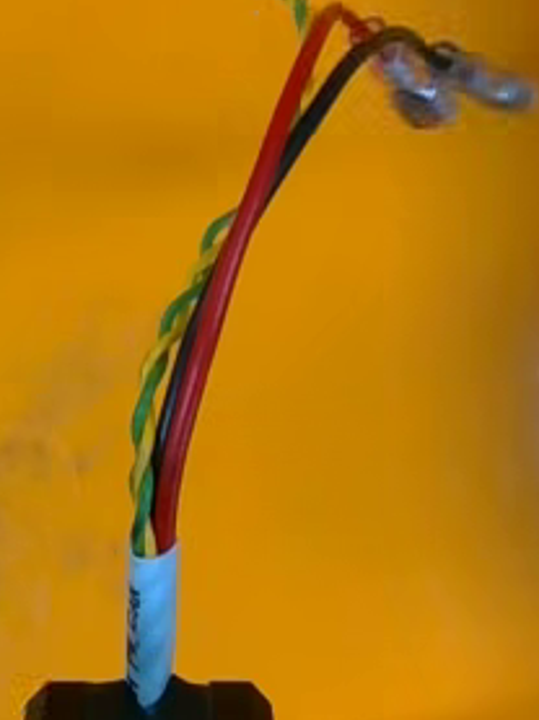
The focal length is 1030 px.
Q: How far off is point (27, 361) from whoever took this picture? Reply in plain English.
A: Looks like 214 mm.
Q: Would you say point (102, 501) lies more than 180 mm from where the camera is?
A: yes
Q: What's the depth to point (14, 400)? Reply in plain English.
A: Close to 217 mm.
Q: Please tell me the depth of point (252, 22) as seen from the camera. Reply in plain English.
A: Roughly 192 mm from the viewpoint.
Q: Let me know the depth of point (73, 141). Reply in plain English.
A: The camera is 196 mm from point (73, 141).
Q: What's the distance from my viewpoint to point (265, 286)? Reply in plain English.
A: 217 mm.
